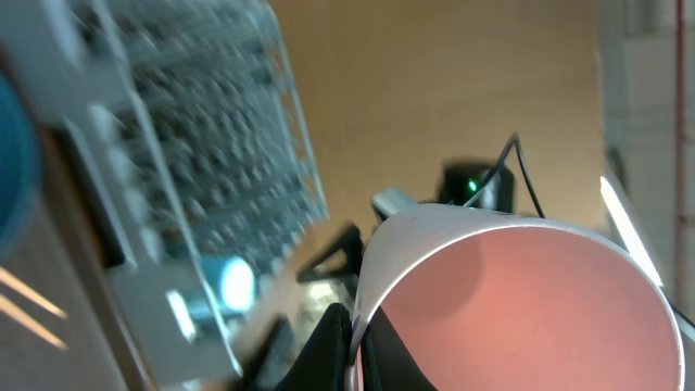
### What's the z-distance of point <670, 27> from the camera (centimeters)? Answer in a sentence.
In camera coordinates, point <670, 27> has a depth of 261cm.

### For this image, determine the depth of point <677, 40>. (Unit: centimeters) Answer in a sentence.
In this image, the depth of point <677, 40> is roughly 274cm.

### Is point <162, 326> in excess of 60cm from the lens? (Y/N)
N

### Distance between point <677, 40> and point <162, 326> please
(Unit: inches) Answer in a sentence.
The estimated distance from point <162, 326> to point <677, 40> is 153in.

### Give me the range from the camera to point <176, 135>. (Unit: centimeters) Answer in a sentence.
The depth of point <176, 135> is 48cm.

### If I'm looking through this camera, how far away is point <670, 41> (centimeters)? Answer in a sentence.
Point <670, 41> has a depth from the camera of 282cm.

